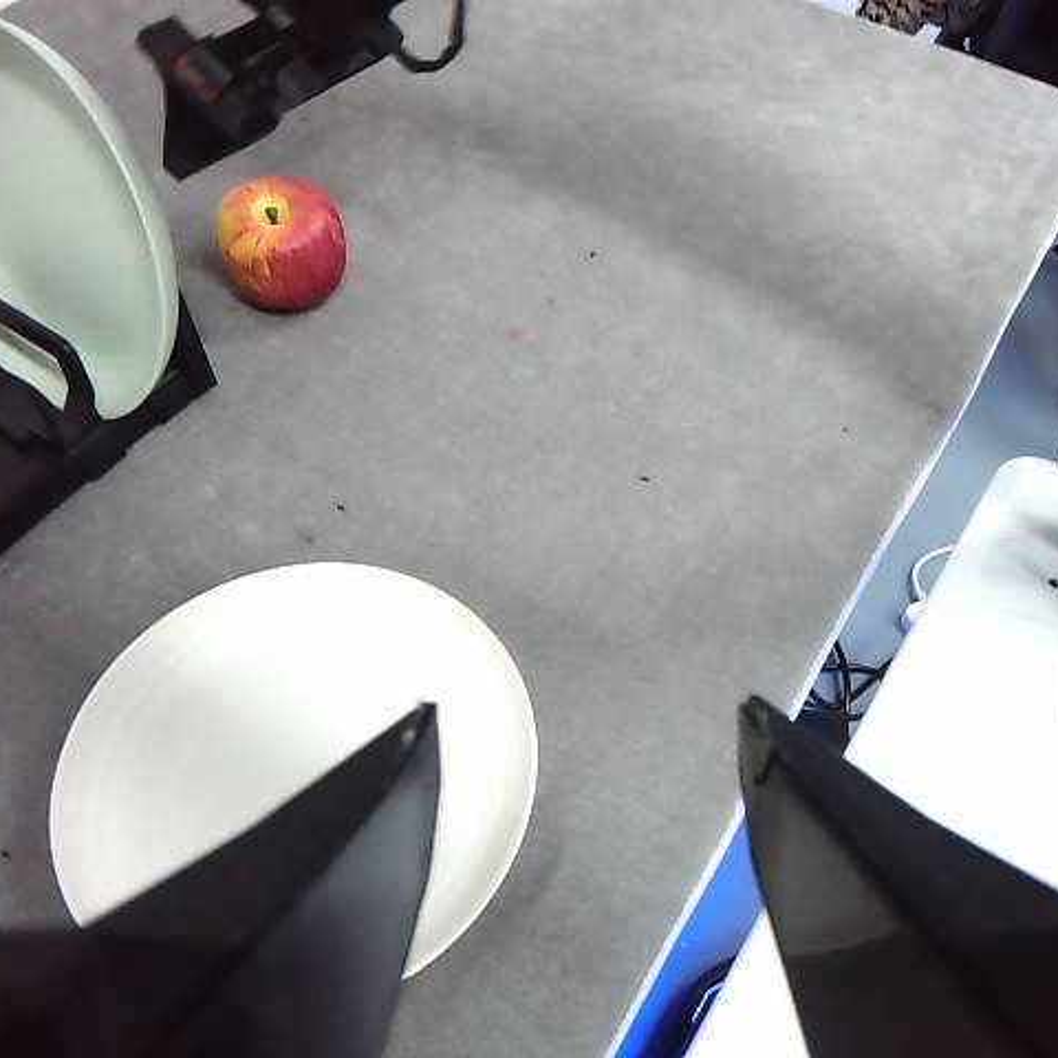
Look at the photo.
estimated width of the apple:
0.070 meters
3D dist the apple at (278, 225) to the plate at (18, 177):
0.128 meters
